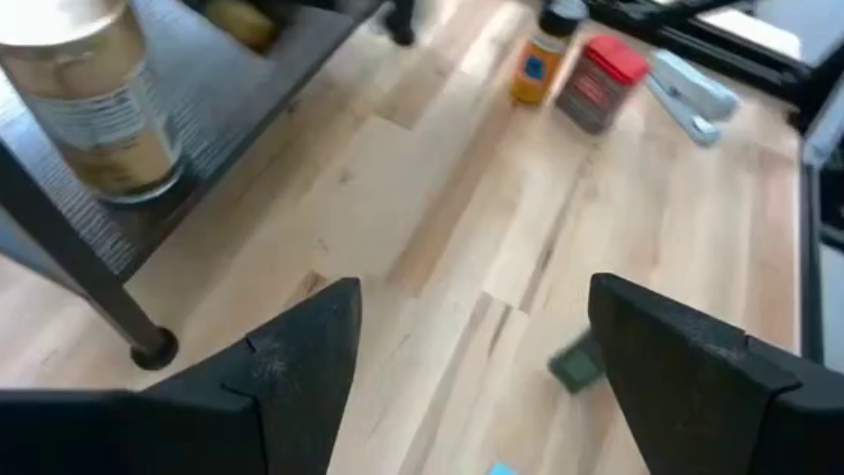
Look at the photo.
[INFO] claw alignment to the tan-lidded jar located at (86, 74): 0.154 m to the left, then 0.041 m up.
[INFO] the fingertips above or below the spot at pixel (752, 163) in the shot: Below.
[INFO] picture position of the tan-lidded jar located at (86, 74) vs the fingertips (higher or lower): Higher.
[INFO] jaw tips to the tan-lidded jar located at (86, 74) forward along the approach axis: 0.114 m.
